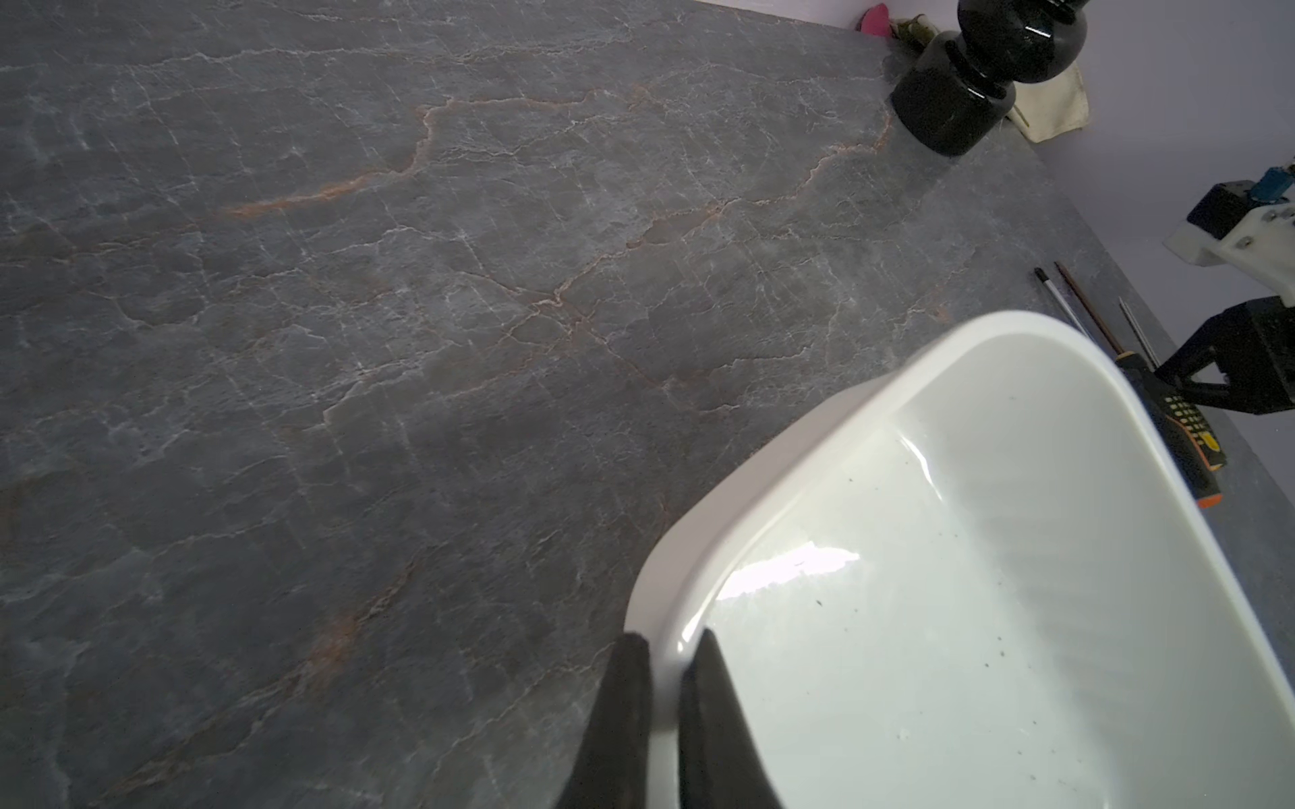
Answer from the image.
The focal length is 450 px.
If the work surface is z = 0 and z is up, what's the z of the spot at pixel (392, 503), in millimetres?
approx. 0 mm

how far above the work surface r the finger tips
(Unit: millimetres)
approx. 85 mm

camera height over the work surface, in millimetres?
approx. 186 mm

